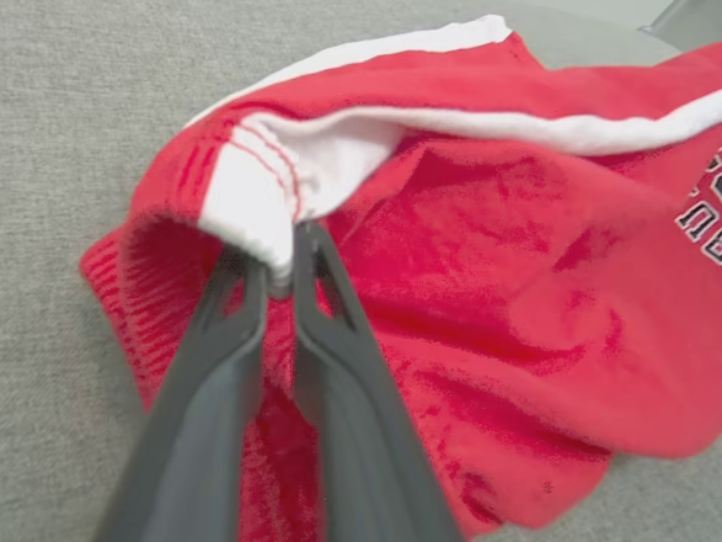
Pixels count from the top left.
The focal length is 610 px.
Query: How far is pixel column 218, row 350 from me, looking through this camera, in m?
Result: 0.075 m
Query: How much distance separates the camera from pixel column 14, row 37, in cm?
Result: 17.5 cm
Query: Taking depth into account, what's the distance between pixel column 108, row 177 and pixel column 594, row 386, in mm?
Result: 147 mm
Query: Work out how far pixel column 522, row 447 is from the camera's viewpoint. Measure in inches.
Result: 6.3 in
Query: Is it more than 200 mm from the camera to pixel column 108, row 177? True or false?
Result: false
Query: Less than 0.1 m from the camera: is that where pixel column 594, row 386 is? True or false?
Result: false
